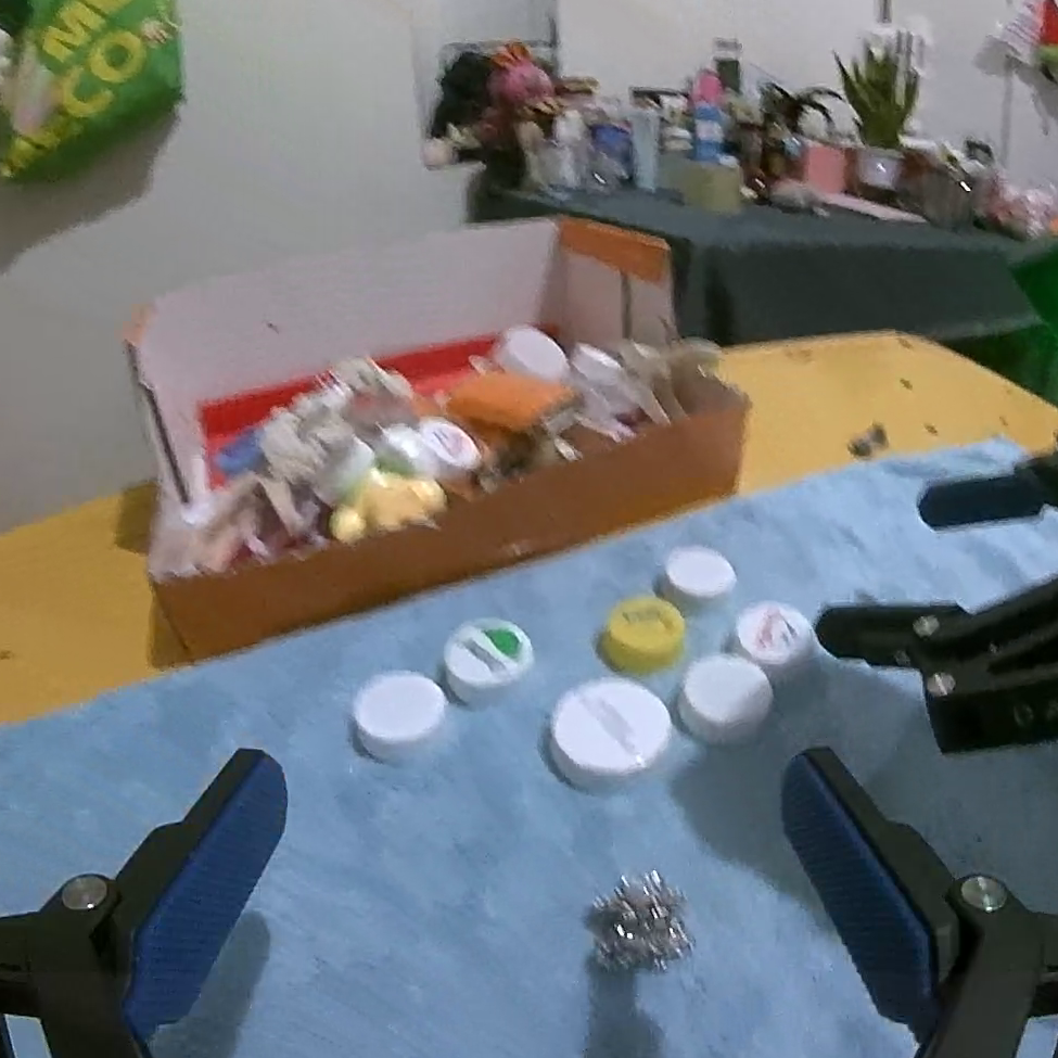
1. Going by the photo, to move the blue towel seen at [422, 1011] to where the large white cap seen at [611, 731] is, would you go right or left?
right
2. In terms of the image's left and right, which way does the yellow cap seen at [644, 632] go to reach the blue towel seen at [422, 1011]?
left
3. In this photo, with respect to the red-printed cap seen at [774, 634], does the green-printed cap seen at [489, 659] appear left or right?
left
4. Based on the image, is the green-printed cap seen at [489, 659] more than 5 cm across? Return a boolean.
false
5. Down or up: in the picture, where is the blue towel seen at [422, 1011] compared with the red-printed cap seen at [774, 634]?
down
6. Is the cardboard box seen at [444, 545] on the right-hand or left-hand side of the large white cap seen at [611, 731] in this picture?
left
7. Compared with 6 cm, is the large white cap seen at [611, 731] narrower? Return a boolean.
true
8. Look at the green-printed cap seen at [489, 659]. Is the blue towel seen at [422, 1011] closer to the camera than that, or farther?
closer
